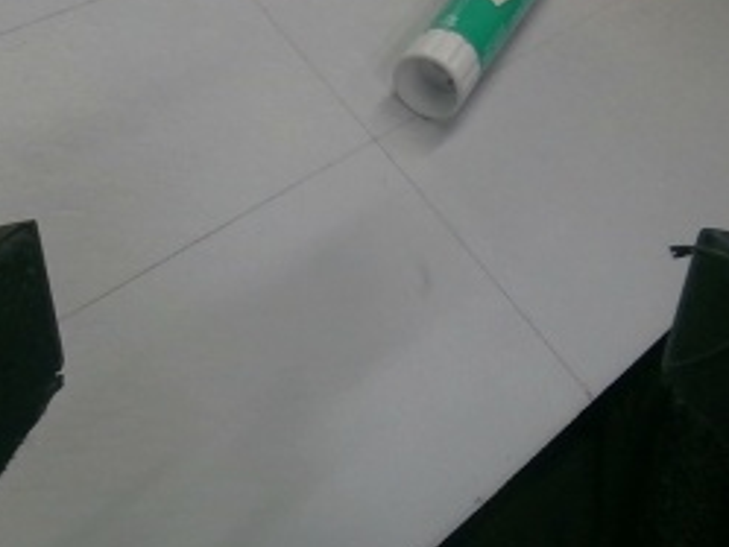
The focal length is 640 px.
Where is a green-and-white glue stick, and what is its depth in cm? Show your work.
Location: (449, 54)
Opposite edges: (445, 4), (503, 44)
Span in the image = sqrt((503 - 445)^2 + (44 - 4)^2) = 70 px
True span ≈ 2.3 cm
Distance from the camera = focal length * true span / span in the image = 640 * 2.3 / 70 = 21.0 cm
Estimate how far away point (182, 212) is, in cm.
18.7
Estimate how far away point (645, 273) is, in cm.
21.3
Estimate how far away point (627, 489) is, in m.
0.223
